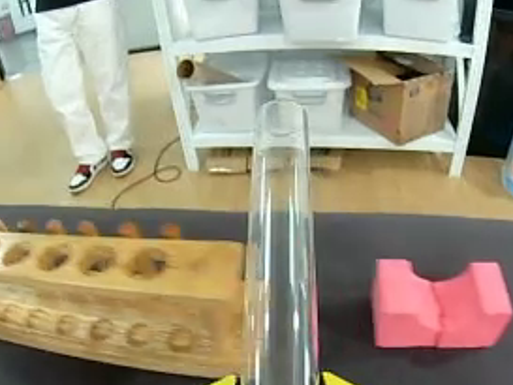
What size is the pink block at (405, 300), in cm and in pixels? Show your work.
True span ≈ 5.3 cm
Endpoints: (405, 261), (405, 346)
Span in pixels = 346 - 261 = 85 px
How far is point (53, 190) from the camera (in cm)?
171.3
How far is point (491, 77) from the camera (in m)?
1.408
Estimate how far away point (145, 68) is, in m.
2.797
